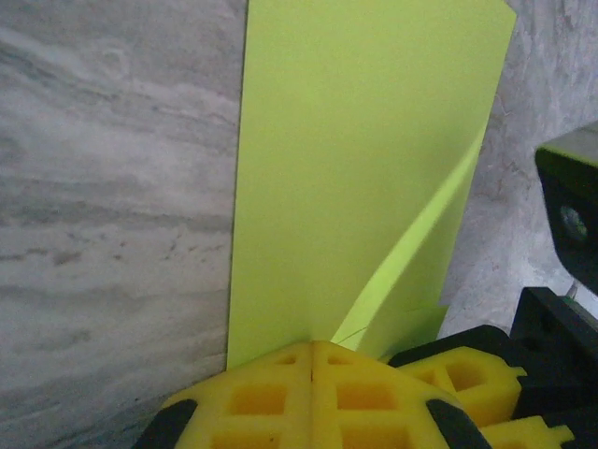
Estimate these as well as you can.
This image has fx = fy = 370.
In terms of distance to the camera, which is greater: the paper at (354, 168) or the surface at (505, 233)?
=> The surface at (505, 233), it's more distant.
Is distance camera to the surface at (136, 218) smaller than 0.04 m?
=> No
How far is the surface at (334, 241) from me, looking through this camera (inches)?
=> Approximately 3.5 in.
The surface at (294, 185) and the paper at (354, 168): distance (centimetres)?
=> approx 1.9 cm
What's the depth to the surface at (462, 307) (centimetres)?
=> About 17.7 cm.
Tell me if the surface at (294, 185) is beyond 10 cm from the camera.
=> No
